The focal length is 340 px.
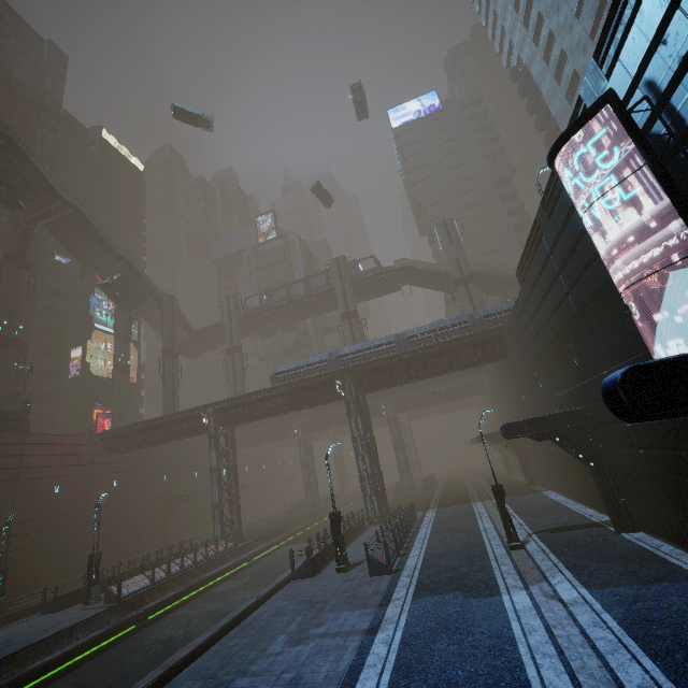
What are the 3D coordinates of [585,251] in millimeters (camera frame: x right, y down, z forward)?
(8068, -3109, 11500)

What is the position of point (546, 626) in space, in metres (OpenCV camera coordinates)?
(4.88, 6.80, 8.29)

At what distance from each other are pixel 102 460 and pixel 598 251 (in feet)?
139

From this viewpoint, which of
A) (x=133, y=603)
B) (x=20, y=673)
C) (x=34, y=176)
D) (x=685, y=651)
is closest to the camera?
(x=685, y=651)

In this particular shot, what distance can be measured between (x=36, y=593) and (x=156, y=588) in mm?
13244

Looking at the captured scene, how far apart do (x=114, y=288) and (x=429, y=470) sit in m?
67.6

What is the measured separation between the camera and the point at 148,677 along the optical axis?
10344mm

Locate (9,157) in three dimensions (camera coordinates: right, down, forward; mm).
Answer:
(-31789, -17706, 32656)

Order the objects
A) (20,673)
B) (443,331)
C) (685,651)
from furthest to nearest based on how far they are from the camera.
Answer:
(443,331)
(20,673)
(685,651)

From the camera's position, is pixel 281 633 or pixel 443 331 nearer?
pixel 281 633

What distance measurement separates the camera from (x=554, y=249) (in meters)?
14.3

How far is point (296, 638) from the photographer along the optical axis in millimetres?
10188

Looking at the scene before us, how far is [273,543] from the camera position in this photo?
1164 inches

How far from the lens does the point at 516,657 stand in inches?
288

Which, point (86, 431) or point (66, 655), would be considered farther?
point (86, 431)

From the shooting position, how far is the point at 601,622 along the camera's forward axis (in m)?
7.93

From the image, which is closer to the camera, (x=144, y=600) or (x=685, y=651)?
(x=685, y=651)

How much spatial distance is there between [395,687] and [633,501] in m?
12.2

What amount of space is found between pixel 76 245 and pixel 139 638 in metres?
40.6

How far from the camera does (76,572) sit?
97.8ft

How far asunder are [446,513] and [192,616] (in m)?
16.9

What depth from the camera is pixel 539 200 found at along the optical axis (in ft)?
253

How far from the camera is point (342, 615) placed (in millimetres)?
11117
